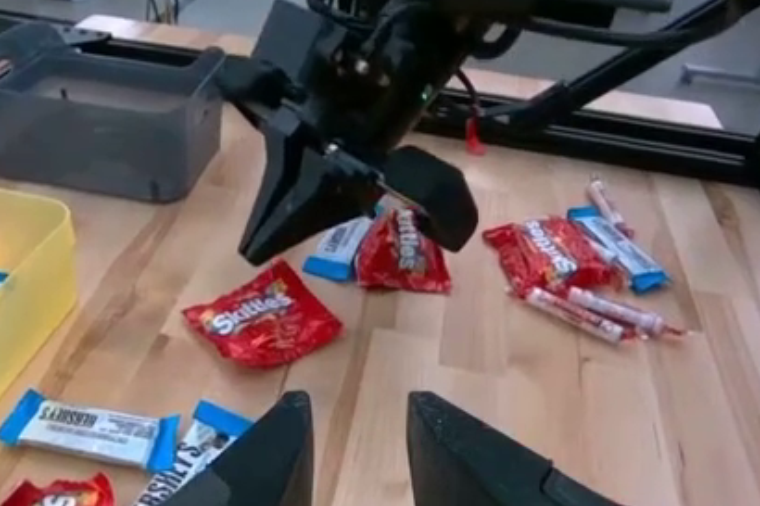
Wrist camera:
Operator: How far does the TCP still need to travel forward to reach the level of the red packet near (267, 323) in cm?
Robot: 26.0cm
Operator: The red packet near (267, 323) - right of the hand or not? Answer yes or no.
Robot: no
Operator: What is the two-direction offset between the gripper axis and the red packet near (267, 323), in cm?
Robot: left 3.6cm, then down 8.2cm
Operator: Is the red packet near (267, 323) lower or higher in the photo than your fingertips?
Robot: higher
